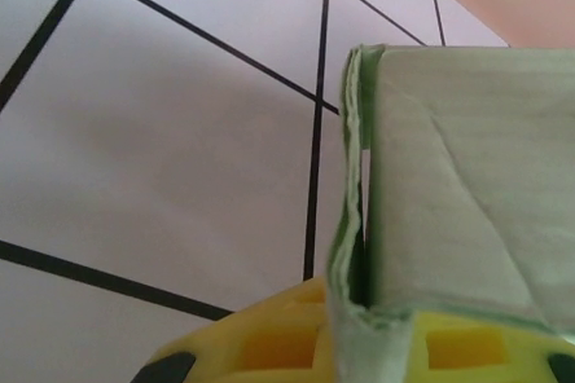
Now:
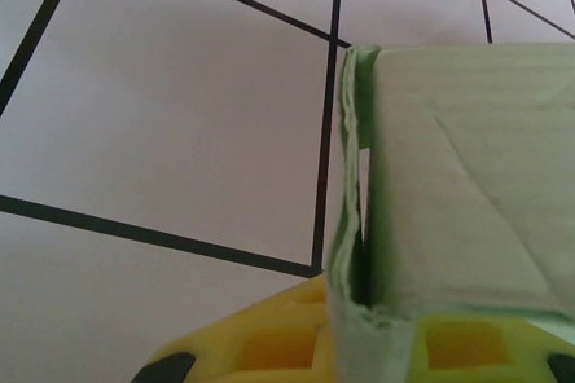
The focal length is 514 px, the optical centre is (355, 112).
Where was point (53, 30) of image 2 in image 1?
[44, 60]
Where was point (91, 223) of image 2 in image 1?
[69, 270]
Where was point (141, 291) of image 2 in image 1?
[119, 351]
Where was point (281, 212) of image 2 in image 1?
[267, 271]
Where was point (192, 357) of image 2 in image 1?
on the gripper
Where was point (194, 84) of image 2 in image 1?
[184, 131]
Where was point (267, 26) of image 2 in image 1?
[255, 81]
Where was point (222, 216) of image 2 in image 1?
[207, 271]
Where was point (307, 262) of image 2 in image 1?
hidden
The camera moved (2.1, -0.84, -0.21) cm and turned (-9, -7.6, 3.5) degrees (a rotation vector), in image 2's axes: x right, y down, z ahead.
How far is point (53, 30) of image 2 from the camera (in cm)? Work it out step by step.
In image 1: (44, 60)
Lens distortion: small
With the camera's turn undone = (44, 60) rotated by (9, 7.6, -3.5) degrees = (120, -1)
Disparity in x = 120 - 53 = 67 px
Pixels from centre = 120 - 355 = -235 px
Depth = (focal length * move right - pixels from centre * move ahead) / disparity = (514 * 2.1 - (-235) * (-0.21)) / 67 = (1079.4 - 49.35) / 67 = 1030.05 / 67 = 15.4 cm
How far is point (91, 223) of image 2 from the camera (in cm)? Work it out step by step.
In image 1: (69, 270)
Lens distortion: small
With the camera's turn undone = (69, 270) rotated by (9, 7.6, -3.5) degrees = (167, 192)
Disparity in x = 167 - 91 = 76 px
Pixels from centre = 167 - 355 = -188 px
Depth = (focal length * move right - pixels from centre * move ahead) / disparity = (514 * 2.1 - (-188) * (-0.21)) / 76 = (1079.4 - 39.48) / 76 = 1039.92 / 76 = 13.7 cm
